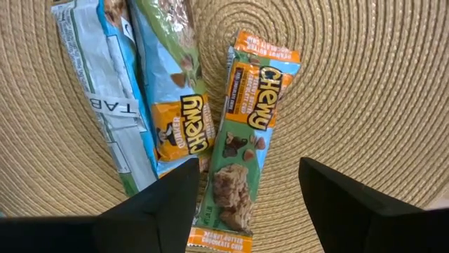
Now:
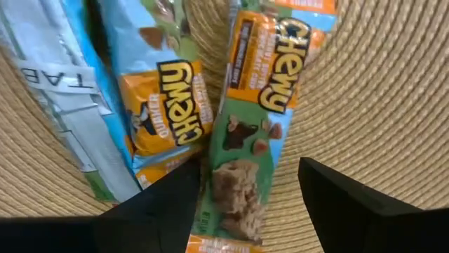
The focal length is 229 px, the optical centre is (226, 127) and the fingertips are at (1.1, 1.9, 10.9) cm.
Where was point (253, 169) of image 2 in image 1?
[244, 172]
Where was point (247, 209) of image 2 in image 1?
[240, 203]
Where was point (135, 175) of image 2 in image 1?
[158, 176]
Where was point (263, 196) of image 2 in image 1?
[252, 193]
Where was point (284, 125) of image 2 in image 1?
[266, 139]
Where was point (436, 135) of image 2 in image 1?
[383, 147]
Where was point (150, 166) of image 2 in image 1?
[169, 169]
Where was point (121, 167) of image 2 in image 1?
[148, 170]
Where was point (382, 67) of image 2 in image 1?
[338, 97]
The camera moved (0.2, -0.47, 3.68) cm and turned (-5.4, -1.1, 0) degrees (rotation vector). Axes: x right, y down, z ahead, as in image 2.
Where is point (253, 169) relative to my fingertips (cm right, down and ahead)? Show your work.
Match in image 1: (244, 172)
Lens distortion: small
With the camera's turn undone = (244, 172) rotated by (5.4, 1.1, 0) degrees = (248, 150)
Shift in y = 150 - 169 = -19 px
Pixels from centre = 150 - 127 = 23 px
Depth = (focal length * move down - pixels from centre * move ahead) / shift = (229 * (-0.47) - 23 * 3.68) / (-19) = (-107.63 - 84.64) / (-19) = -192.27 / (-19) = 10.1 cm
Right of the camera = (x - centre x) * depth / focal length = (253 - 226) * 10.1 / 229 = 1.2 cm
Down from the camera = (y - centre y) * depth / focal length = (169 - 127) * 10.1 / 229 = 1.9 cm
From the fingertips = (right, down, depth) - fingertips = (1.2, 1.9, 10.1) - (1.1, 1.9, 10.9) = (0.1, 0.0, -0.8) cm
If I closed now, would that point be between the fingertips? yes
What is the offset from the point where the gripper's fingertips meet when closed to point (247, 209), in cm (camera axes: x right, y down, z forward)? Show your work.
Match in image 1: (240, 203)
Lens distortion: small
With the camera's turn undone = (240, 203) rotated by (5.4, 1.1, 0) degrees = (244, 180)
Shift in y = 180 - 209 = -29 px
Pixels from centre = 180 - 127 = 53 px
Depth = (focal length * move down - pixels from centre * move ahead) / shift = (229 * (-0.47) - 53 * 3.68) / (-29) = (-107.63 - 195.04) / (-29) = -302.67 / (-29) = 10.4 cm
Right of the camera = (x - centre x) * depth / focal length = (247 - 226) * 10.4 / 229 = 1.0 cm
Down from the camera = (y - centre y) * depth / focal length = (209 - 127) * 10.4 / 229 = 3.7 cm
From the fingertips = (right, down, depth) - fingertips = (1.0, 3.7, 10.4) - (1.1, 1.9, 10.9) = (-0.1, 1.8, -0.5) cm
If I closed now, would that point be between the fingertips? maybe
